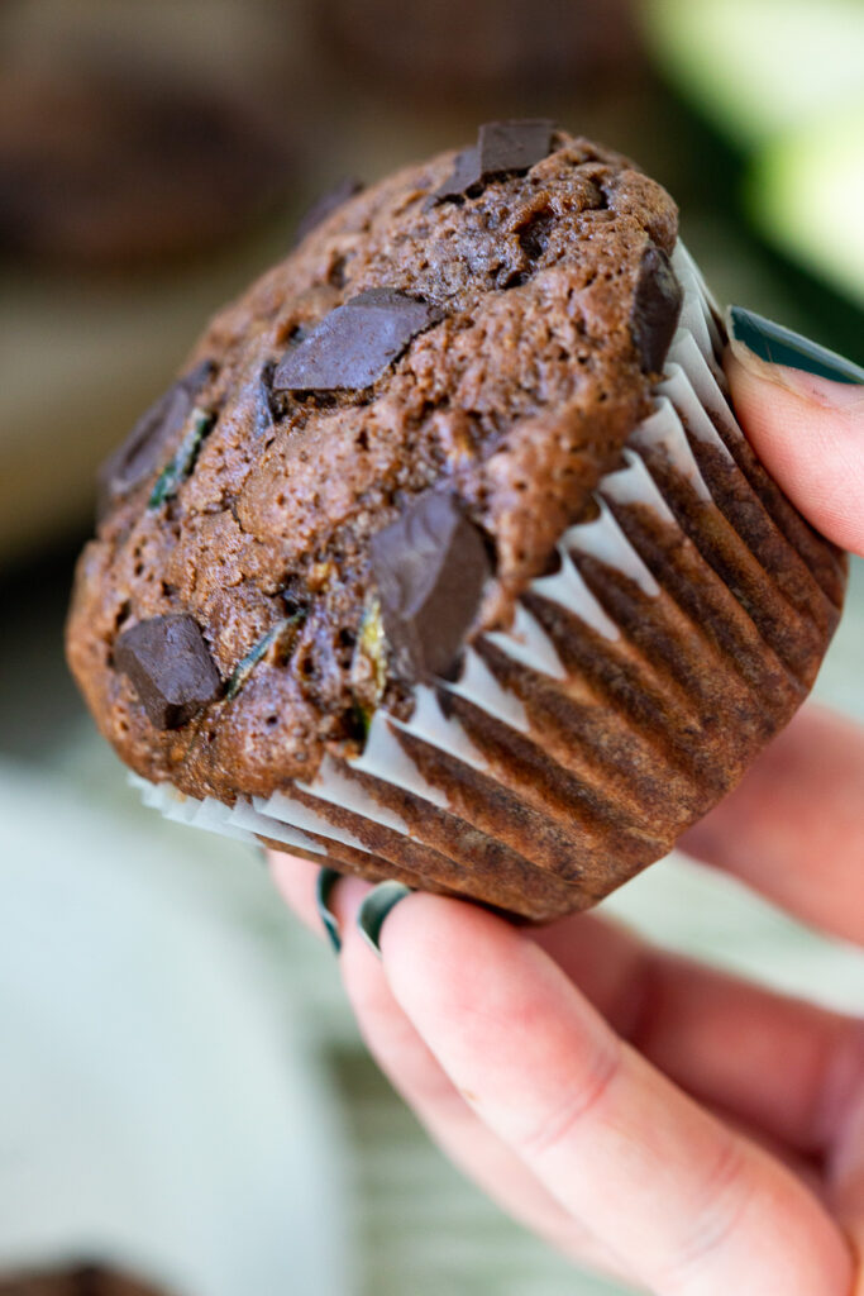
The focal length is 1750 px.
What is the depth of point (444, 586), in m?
0.148
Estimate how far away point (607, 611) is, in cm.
15.8
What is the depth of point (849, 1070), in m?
0.220
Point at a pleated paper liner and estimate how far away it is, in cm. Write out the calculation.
Location: (592, 681)
Endpoints: (375, 877), (778, 494)
Size in pixels = sqrt((778 - 375)^2 + (877 - 494)^2) = 556 px
Actual size: about 5.2 cm
Distance = focal length * actual size / size in pixels = 1750 * 5.2 / 556 = 16.4 cm
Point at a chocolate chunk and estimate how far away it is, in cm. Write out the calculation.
Location: (429, 582)
Endpoints: (423, 679), (434, 491)
Size in pixels = sqrt((434 - 423)^2 + (679 - 491)^2) = 188 px
Actual size: about 1.6 cm
Distance = focal length * actual size / size in pixels = 1750 * 1.6 / 188 = 14.9 cm
